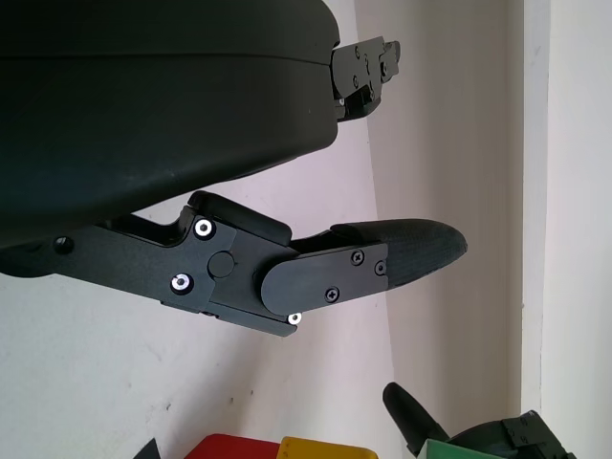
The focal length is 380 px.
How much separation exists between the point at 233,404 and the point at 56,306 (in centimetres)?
10.8

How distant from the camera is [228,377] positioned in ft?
0.62

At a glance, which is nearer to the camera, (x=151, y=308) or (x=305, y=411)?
(x=151, y=308)

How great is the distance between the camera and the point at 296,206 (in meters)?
0.25

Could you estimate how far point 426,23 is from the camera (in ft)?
1.07

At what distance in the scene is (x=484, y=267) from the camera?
361mm

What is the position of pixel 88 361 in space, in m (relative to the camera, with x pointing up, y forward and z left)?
(-0.047, 0.129, 0.075)

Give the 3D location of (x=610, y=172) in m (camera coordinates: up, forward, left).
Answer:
(0.046, 0.316, -0.260)

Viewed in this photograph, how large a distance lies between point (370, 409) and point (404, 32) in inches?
14.09

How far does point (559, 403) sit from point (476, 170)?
0.857ft

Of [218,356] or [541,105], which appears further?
[541,105]

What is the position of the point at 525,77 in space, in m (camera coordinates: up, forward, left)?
(0.113, 0.284, -0.168)

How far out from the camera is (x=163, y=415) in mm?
155

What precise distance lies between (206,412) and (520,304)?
29.3 centimetres

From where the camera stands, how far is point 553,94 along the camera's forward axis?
11.97 inches

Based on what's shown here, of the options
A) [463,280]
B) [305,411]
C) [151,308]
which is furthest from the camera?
[463,280]

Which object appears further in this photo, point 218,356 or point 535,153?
point 535,153

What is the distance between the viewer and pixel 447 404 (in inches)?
16.96

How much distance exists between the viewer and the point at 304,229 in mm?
264

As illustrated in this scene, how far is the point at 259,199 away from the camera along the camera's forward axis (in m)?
0.22

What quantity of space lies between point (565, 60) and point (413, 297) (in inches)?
9.96

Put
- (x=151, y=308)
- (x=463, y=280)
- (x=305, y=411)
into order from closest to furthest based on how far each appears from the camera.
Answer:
(x=151, y=308), (x=305, y=411), (x=463, y=280)

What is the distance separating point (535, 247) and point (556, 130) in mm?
100
